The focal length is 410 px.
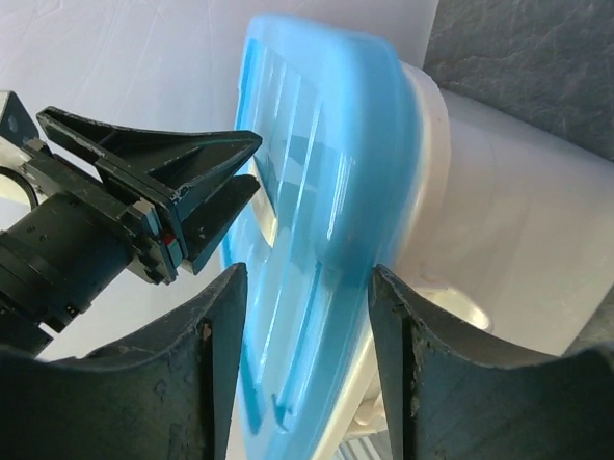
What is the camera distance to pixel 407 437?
0.296ft

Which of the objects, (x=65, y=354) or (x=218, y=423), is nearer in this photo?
(x=218, y=423)

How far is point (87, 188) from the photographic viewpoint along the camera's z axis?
0.688 feet

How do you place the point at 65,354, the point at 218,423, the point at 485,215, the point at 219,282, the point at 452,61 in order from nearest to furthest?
1. the point at 218,423
2. the point at 219,282
3. the point at 485,215
4. the point at 452,61
5. the point at 65,354

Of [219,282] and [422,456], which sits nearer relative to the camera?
[422,456]

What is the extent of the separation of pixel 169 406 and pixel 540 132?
285mm

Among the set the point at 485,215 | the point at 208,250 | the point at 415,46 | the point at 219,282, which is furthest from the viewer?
the point at 415,46

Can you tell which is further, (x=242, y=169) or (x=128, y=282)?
(x=128, y=282)

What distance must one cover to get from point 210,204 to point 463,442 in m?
0.242

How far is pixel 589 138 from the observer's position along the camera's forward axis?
0.851 feet

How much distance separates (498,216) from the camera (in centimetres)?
16.8

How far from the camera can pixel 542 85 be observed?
0.295m

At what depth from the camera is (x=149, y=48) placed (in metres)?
0.413

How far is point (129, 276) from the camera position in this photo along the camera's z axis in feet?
1.594

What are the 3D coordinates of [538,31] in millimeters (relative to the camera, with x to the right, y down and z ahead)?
(175, -150, 301)

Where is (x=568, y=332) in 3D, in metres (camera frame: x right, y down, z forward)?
(0.158, 0.062, 0.242)

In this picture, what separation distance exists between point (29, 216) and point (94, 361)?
179 mm

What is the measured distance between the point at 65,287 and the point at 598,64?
0.342 metres

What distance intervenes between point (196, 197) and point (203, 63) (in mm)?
265

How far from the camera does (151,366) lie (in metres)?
0.064

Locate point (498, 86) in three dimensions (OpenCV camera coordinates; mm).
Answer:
(160, -120, 335)

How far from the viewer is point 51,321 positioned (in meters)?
0.206

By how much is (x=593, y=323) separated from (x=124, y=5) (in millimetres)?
475
